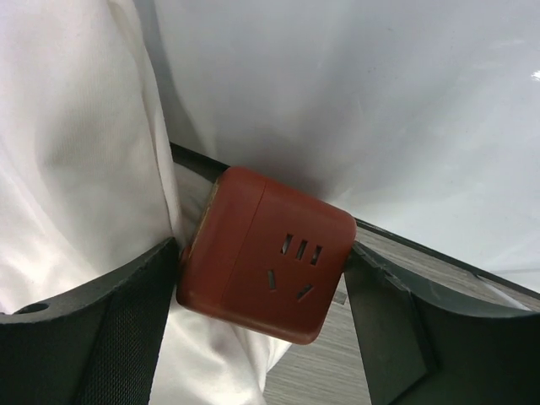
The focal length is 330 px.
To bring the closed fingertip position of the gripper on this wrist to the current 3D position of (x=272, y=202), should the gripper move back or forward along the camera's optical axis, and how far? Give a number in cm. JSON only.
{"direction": "back", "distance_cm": 2.3}

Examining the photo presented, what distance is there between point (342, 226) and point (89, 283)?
91mm

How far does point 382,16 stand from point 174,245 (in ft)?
0.42

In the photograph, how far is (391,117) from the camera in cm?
15.4

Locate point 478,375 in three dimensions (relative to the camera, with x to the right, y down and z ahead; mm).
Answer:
(38, 31, 60)

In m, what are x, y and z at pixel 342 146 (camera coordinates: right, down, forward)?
(0.035, -0.028, 0.161)

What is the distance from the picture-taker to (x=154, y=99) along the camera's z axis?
0.432 feet

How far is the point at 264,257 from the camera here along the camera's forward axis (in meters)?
0.13

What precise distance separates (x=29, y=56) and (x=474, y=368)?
150mm

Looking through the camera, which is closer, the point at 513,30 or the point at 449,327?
the point at 449,327

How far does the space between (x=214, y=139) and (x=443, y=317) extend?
0.413 ft

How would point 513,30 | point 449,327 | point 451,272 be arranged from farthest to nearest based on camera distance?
point 451,272 > point 513,30 > point 449,327

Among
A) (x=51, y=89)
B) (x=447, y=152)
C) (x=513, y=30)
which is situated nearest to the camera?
(x=51, y=89)

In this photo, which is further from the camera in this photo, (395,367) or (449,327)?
(395,367)

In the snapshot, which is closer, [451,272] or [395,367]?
[395,367]

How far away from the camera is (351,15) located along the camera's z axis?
0.13m

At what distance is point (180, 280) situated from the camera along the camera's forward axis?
12.4 cm

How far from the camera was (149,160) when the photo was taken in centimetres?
13.5

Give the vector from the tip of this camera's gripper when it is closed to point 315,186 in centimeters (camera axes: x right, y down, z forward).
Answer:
(2.6, -2.7, 2.3)

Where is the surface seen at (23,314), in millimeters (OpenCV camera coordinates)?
(-52, 23, 69)

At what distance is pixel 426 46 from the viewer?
0.14 meters

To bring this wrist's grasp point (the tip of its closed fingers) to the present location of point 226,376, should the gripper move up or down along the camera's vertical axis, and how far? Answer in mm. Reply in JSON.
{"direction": "down", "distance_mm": 64}

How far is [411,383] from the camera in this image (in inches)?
3.20

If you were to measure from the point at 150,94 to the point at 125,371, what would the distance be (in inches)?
3.88

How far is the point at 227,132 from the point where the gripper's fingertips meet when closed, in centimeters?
5.7

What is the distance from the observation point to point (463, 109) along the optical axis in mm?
149

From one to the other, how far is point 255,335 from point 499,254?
5.60 inches
